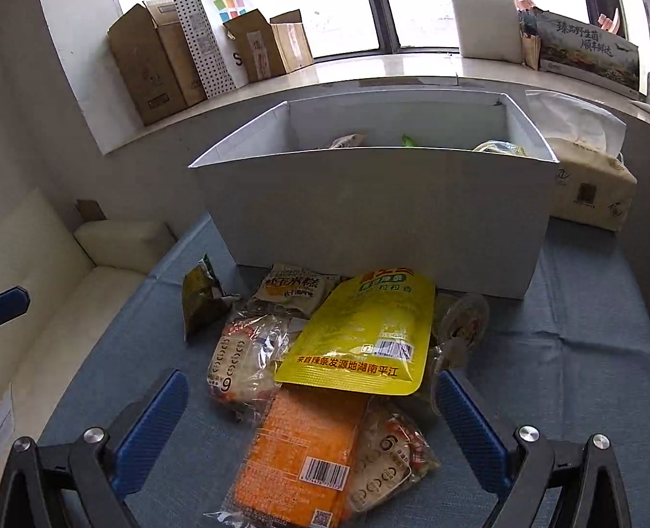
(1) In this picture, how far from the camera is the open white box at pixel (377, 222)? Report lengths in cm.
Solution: 21.1 centimetres
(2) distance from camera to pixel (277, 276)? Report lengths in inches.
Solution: 10.2 inches
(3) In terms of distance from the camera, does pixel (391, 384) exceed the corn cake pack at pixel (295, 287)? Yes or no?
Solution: No
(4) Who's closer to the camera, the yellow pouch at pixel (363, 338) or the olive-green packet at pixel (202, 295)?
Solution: The yellow pouch
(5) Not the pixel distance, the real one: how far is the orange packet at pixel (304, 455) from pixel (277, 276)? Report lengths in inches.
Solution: 6.2 inches
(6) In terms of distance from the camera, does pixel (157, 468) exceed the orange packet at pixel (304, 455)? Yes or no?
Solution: Yes
